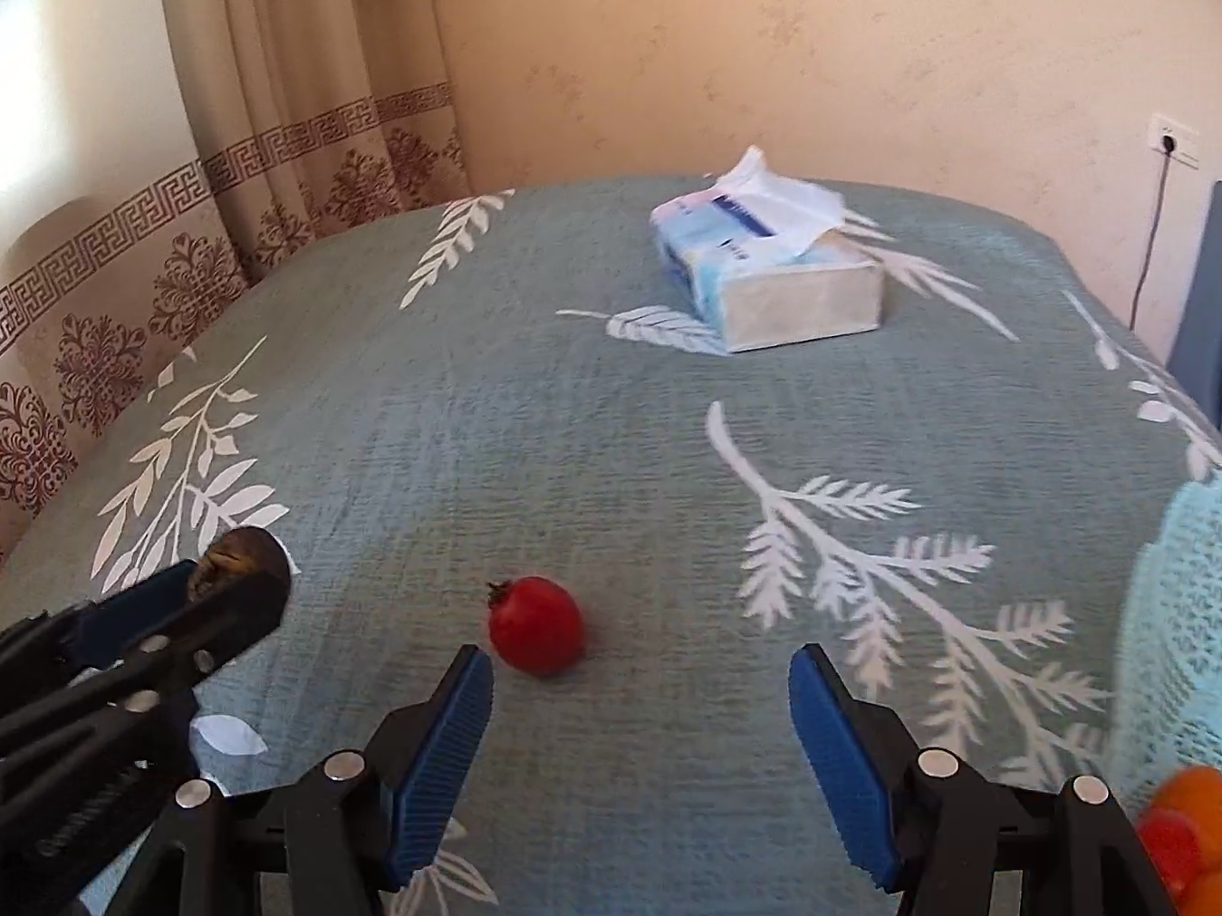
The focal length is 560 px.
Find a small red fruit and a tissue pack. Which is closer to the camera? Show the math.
Small red fruit: at (538, 624), depth: about 15.6 cm
Tissue pack: at (763, 268), depth: about 23.7 cm
Comparison: 15.6 < 23.7
Closer: small red fruit
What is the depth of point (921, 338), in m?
0.264
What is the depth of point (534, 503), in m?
0.216
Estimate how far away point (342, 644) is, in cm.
18.0
